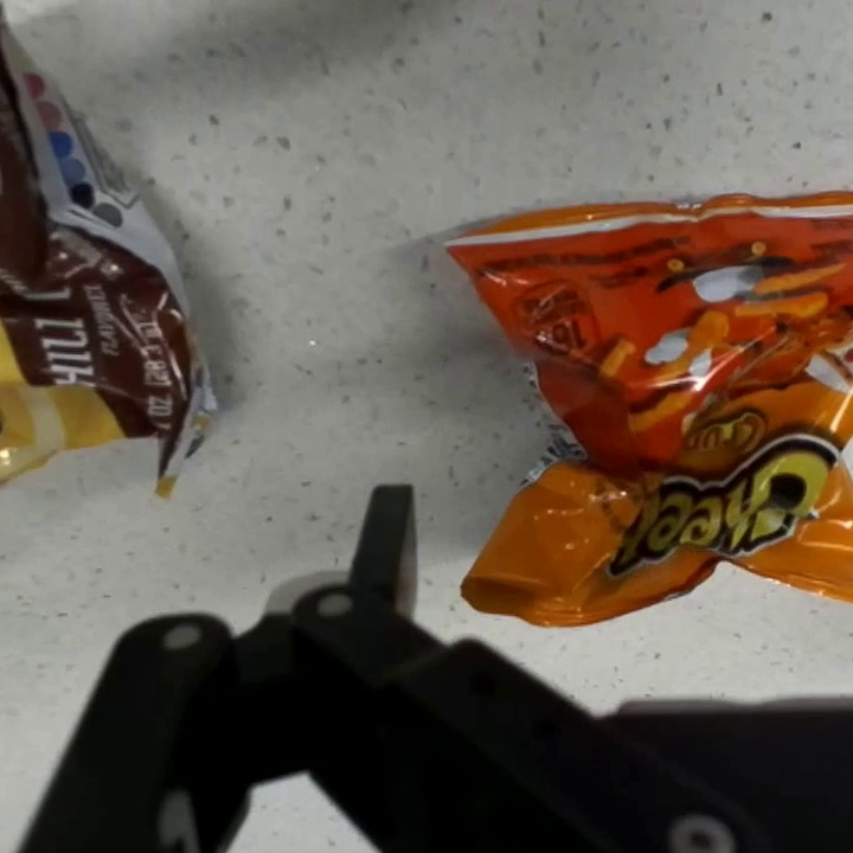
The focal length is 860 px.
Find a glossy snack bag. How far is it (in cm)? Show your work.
Location: (701, 416)
Opposite edges: (687, 203), (704, 579)
Size in the image = √((704 - 687)² + (579 - 203)²) = 376 px
True size ≈ 9.1 cm
Depth = focal length × true size / size in the image = 860 × 9.1 / 376 = 20.8 cm
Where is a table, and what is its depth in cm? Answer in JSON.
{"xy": [312, 296], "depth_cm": 22.1}
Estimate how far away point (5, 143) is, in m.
0.157
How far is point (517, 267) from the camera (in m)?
0.192
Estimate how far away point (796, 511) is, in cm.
20.0
